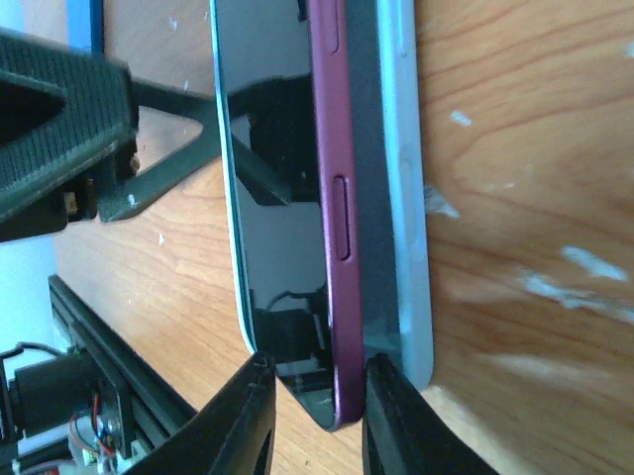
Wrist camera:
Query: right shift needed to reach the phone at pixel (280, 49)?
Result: no
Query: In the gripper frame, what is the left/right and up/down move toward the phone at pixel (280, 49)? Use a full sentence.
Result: The in-plane displacement from the gripper axis to the phone at pixel (280, 49) amounts to 0.4 inches left and 2.7 inches up.
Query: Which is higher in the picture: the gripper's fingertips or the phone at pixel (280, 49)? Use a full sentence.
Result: In the picture, the phone at pixel (280, 49) appears higher than the gripper's fingertips.
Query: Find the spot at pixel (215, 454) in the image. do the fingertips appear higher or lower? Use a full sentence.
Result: In the image, the fingertips appear higher than the spot at pixel (215, 454).
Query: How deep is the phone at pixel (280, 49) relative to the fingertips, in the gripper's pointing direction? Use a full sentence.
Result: The remaining forward travel before the fingers are even with the phone at pixel (280, 49) is 1.6 inches.
